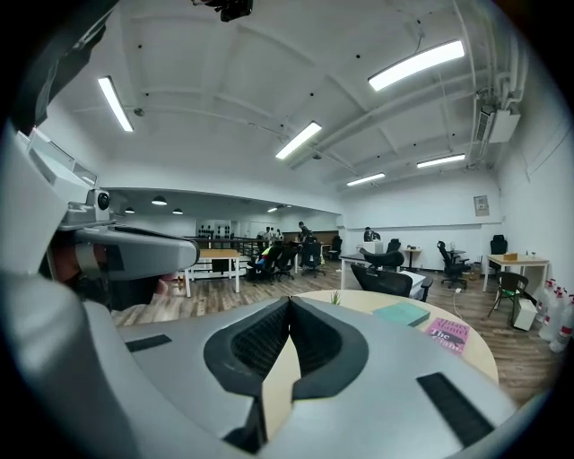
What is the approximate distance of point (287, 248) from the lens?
10.061 ft

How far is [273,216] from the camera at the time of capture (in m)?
5.32

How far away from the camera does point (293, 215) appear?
5.61 m

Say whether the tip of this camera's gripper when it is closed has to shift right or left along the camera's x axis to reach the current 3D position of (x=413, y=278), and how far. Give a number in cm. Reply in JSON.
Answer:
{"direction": "right", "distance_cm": 122.4}

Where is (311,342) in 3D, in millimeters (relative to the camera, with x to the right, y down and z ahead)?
(14, 73, 74)

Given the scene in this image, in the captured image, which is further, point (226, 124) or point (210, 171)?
point (210, 171)

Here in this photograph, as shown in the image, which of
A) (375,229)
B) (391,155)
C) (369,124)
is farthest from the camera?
(375,229)

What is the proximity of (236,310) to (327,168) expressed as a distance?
4.88 m

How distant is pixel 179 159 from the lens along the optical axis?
242.5cm

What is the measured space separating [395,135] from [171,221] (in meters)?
6.61

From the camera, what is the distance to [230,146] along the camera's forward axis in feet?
10.08

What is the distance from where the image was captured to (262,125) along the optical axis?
2.69 meters

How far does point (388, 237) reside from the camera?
166.97 inches

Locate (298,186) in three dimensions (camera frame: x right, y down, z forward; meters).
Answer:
(0.258, -1.505, 4.345)

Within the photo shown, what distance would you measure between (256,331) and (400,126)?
12.662 feet

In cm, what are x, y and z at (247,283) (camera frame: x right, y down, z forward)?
(-99.5, 120.3, 292.4)

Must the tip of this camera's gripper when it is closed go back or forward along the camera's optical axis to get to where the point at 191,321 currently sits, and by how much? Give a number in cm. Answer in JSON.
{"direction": "back", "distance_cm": 5.5}

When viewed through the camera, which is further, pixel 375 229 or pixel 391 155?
pixel 375 229

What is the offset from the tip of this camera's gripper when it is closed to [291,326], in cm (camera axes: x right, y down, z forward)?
(0.8, 2.5, -0.9)

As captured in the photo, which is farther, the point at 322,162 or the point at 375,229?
the point at 375,229

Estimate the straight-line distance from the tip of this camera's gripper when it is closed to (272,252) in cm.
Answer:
284.5

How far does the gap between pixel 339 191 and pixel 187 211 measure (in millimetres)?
5841

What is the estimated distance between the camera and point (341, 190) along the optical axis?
561.2cm

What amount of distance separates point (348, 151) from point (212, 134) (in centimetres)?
362.4

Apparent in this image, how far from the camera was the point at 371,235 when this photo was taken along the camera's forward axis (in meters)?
3.96

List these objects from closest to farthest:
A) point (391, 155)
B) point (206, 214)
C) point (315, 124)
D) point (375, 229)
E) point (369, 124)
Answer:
point (315, 124)
point (369, 124)
point (391, 155)
point (206, 214)
point (375, 229)

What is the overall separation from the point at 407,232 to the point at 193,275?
6370mm
